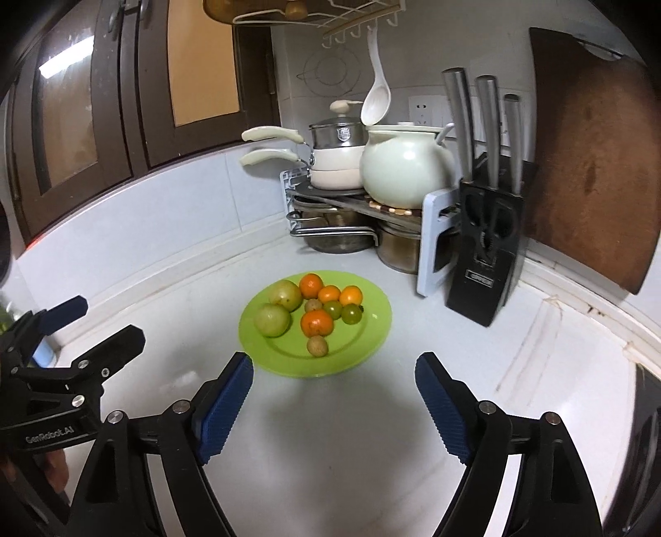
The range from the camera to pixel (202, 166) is 46 cm.
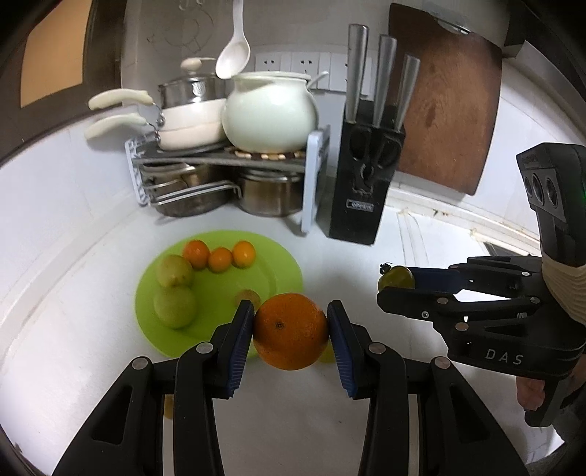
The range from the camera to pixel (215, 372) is 7 cm.
